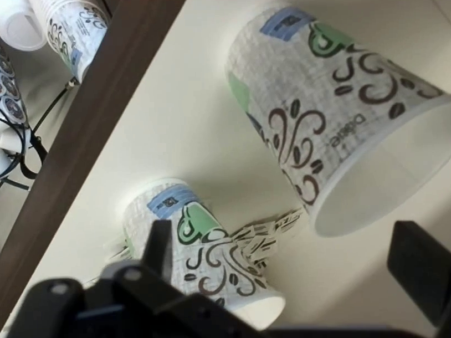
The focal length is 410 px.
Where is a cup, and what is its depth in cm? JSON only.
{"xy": [363, 129], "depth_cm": 16.1}
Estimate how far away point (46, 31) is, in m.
0.56
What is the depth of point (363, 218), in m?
0.21
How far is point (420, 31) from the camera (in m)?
0.32
